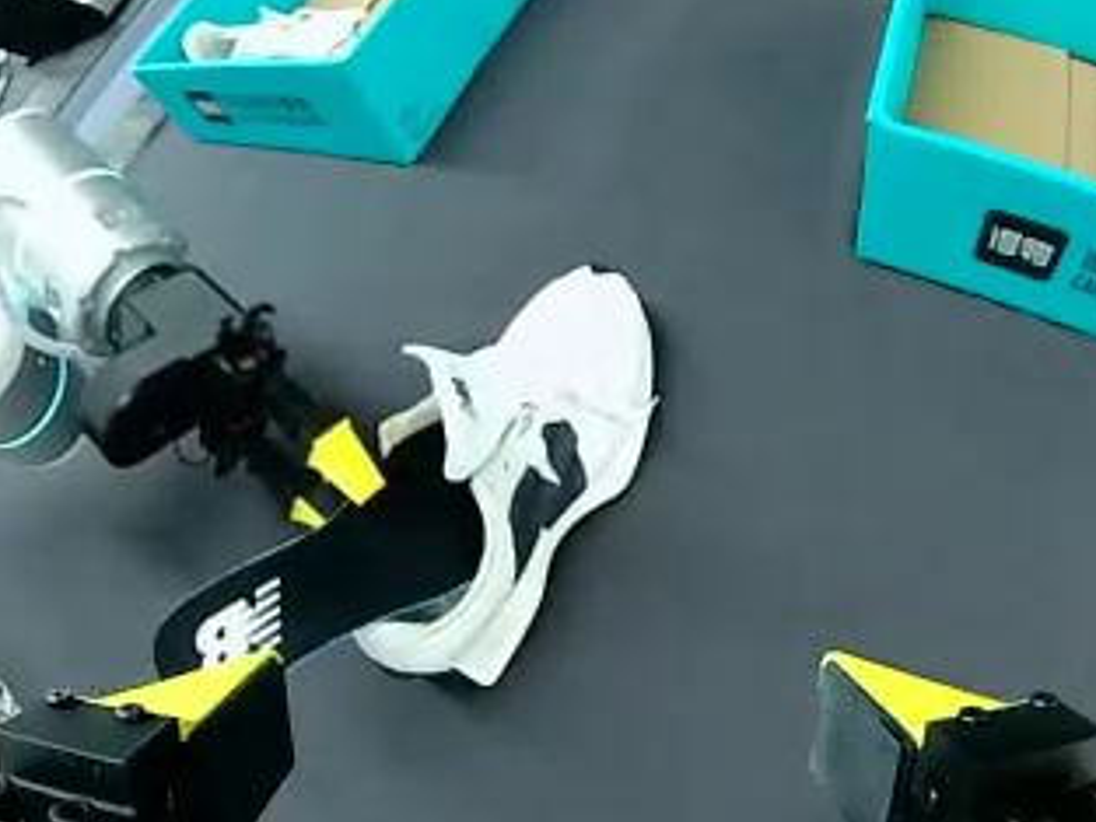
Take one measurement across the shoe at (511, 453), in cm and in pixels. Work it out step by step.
Actual size ~ 25.5 cm
Edge pixels: (480, 683), (532, 298)
Apparent size = sqrt((532 - 480)**2 + (683 - 298)**2) = 388 px
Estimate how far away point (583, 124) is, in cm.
61.0
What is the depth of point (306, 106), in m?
0.617
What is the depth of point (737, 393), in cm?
47.7
